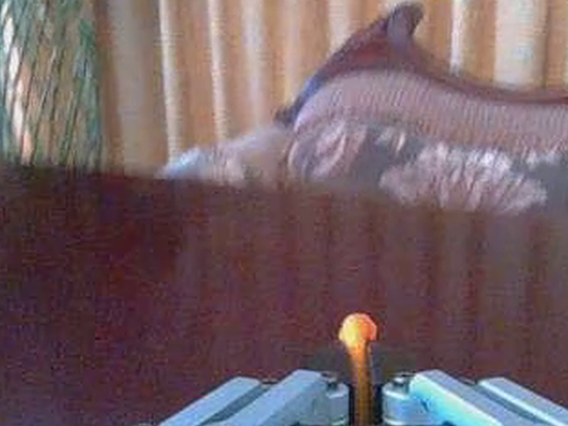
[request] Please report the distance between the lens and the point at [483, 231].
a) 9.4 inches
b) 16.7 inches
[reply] b)
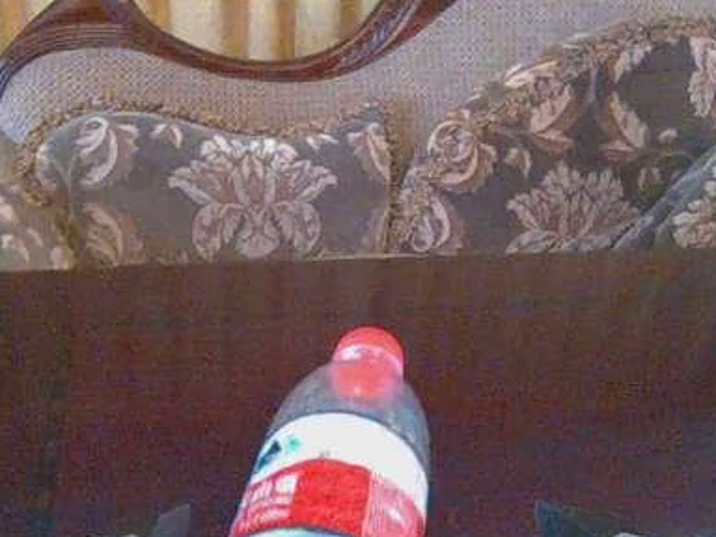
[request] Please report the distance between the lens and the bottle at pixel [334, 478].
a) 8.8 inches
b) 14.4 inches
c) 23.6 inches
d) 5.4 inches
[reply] a)
